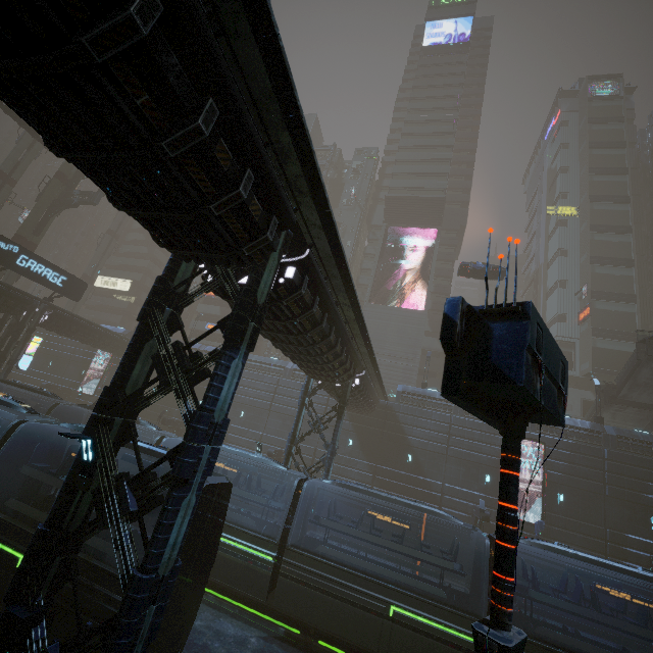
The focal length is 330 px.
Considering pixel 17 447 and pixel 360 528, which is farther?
pixel 360 528

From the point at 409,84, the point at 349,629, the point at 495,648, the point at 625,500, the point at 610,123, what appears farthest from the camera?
the point at 409,84

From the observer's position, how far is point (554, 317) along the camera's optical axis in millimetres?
52281

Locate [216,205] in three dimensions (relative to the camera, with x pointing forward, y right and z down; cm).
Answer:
(611, -205, -226)

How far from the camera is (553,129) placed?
68688mm

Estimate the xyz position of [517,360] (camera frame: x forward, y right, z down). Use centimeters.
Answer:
(438, 256, 46)

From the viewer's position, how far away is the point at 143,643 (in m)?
6.14

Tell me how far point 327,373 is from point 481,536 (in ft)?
32.7

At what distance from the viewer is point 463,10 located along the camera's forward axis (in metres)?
61.1

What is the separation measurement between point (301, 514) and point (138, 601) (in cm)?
1039

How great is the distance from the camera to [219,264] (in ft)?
27.0

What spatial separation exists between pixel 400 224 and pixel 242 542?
162ft

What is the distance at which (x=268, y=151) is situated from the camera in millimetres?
6945

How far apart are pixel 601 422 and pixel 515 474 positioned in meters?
34.5

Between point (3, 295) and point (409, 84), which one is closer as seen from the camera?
point (3, 295)

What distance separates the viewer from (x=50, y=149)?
560 cm

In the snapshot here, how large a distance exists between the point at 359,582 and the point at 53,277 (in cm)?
3266

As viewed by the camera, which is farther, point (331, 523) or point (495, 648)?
point (331, 523)

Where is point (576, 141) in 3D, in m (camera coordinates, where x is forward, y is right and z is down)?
(61.81, 47.42, -35.06)

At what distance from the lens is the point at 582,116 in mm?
62094

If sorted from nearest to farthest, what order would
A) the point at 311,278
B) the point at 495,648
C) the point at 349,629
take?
the point at 495,648 → the point at 311,278 → the point at 349,629

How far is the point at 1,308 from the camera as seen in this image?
27578 millimetres

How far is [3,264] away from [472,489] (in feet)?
138
